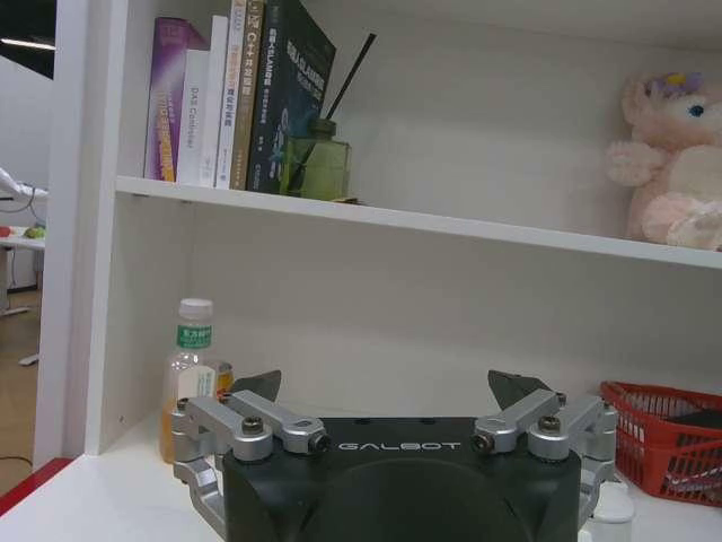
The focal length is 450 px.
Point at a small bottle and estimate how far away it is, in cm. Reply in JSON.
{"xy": [188, 378], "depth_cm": 54.3}
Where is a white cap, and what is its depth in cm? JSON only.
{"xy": [194, 309], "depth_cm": 54.6}
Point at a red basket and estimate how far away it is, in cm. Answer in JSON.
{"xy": [672, 460], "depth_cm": 60.5}
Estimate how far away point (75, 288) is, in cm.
78.0
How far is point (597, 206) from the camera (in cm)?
74.0
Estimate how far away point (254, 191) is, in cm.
56.2
